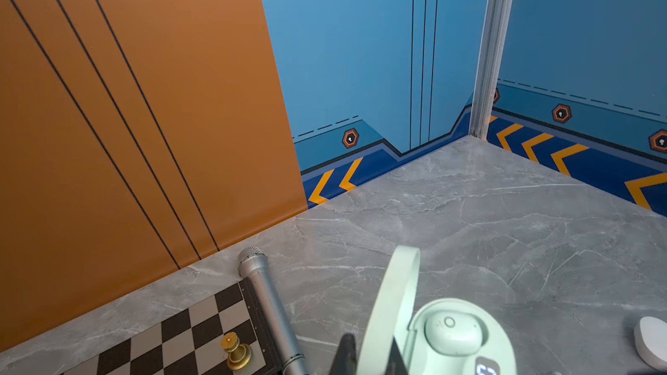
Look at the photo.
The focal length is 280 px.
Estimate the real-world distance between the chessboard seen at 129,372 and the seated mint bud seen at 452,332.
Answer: 17.2 in
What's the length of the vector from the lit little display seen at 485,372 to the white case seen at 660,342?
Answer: 16.7 in
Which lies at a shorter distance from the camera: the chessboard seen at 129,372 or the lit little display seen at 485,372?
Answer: the lit little display
